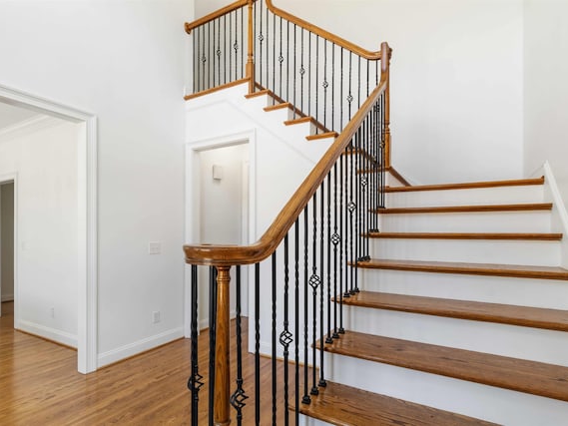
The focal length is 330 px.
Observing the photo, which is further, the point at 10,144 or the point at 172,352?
the point at 10,144

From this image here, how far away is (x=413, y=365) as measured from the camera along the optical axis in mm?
1332

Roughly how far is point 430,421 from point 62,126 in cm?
436

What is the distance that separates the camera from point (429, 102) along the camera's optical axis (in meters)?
3.74

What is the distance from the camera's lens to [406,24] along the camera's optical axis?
12.6 ft

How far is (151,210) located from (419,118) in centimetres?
315

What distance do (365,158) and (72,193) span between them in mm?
3216

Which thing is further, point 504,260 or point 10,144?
point 10,144

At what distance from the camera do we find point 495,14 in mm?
3366

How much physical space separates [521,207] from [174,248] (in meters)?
3.13

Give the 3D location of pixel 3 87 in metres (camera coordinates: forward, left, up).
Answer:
(2.33, 1.93, 0.87)

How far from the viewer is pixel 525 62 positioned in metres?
3.11

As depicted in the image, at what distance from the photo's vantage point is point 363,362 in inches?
58.1

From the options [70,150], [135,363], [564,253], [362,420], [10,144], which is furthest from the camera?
[10,144]

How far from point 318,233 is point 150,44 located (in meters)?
2.58

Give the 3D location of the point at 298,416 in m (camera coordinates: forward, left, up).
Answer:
(1.39, -0.06, -0.86)

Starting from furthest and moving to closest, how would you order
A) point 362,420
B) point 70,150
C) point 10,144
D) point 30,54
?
point 10,144
point 70,150
point 30,54
point 362,420

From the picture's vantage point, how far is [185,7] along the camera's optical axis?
3797mm

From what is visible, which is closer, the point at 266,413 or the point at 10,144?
the point at 266,413

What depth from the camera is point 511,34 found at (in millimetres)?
3286

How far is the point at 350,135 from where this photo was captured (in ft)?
5.81

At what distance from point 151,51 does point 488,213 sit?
3.40 m

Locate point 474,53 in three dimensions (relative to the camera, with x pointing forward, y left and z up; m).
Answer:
(3.49, -2.06, 1.72)
